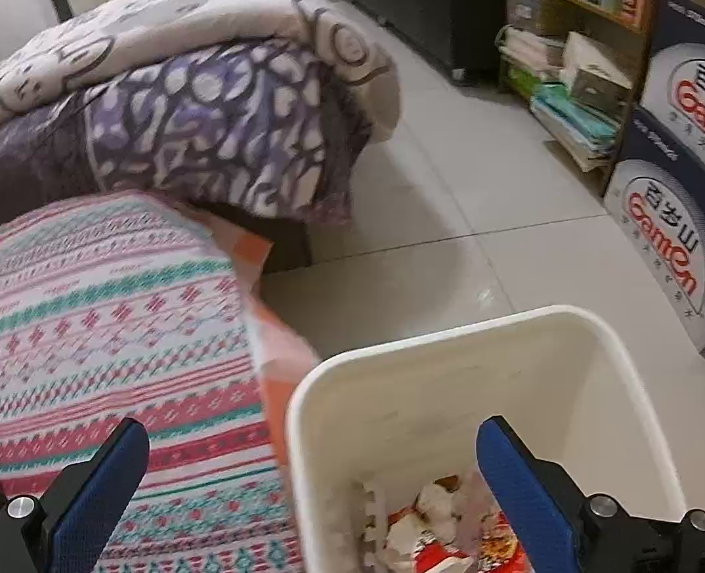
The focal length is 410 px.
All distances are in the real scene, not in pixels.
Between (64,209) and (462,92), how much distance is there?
103.3 centimetres

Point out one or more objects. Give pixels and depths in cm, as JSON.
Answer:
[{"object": "bed", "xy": [157, 99], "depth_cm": 37.9}, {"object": "white bin", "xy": [453, 401], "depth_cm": 30.2}]

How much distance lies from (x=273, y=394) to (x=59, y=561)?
18.8 centimetres

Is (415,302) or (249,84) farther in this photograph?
(415,302)

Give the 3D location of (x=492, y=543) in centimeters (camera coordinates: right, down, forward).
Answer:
(14.5, 24.9, 32.5)

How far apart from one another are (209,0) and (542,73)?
0.752 metres

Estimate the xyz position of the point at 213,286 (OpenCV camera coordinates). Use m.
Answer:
(-0.106, -0.001, 0.298)

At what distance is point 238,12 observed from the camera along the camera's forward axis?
376 millimetres

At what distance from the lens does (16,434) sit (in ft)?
0.687

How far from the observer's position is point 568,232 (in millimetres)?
677

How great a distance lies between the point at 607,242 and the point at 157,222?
739 millimetres

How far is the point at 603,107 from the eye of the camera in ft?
2.112

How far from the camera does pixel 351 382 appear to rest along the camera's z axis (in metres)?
0.246

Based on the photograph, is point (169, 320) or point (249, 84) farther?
point (249, 84)

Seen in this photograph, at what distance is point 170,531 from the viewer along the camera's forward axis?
0.580 feet

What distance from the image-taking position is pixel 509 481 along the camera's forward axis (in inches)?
3.50

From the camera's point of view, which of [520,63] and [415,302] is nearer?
[415,302]

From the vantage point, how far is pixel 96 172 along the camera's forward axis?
397 mm
